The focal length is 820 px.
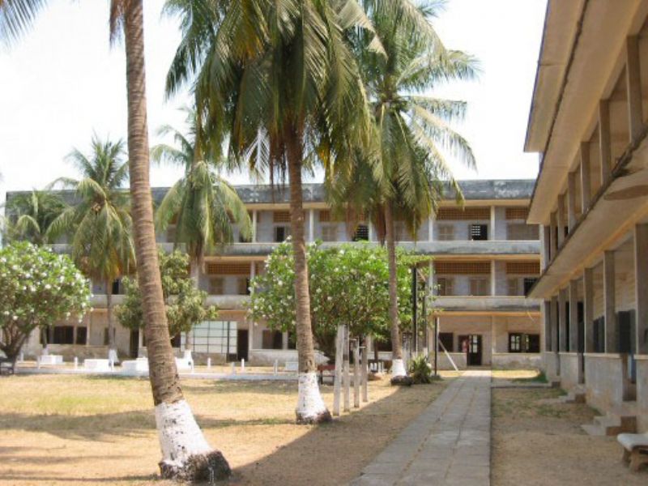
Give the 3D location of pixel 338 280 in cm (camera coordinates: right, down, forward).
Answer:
(53, 140, 3058)

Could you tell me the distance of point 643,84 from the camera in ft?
45.8

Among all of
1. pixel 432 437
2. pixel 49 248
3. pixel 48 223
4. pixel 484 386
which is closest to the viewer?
pixel 432 437

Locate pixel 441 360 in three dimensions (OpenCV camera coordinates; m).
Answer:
(6.29, 6.29, 43.94)

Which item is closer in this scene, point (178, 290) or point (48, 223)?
point (178, 290)

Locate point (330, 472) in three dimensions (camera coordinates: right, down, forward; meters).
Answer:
(0.07, 2.69, 9.66)

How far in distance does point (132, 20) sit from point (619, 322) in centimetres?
1218

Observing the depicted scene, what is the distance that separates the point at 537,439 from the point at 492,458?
2.33 metres

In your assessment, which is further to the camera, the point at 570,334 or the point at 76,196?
the point at 76,196

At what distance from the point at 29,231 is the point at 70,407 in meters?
30.6

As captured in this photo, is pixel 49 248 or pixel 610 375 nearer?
pixel 610 375

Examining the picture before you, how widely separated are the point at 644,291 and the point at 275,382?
64.8ft

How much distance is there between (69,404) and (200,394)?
16.1 ft

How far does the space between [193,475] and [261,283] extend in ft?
81.5

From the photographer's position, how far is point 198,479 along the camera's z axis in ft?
29.1

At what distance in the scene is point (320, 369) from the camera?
26.8m

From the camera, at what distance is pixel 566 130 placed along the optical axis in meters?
15.8

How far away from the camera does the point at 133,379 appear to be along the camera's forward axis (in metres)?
31.9

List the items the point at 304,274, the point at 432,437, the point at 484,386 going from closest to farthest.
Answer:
the point at 432,437
the point at 304,274
the point at 484,386

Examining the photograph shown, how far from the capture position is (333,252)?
32.1 m

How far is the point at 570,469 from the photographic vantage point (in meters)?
9.82

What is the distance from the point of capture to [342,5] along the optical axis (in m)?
15.3

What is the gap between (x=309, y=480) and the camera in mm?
9078
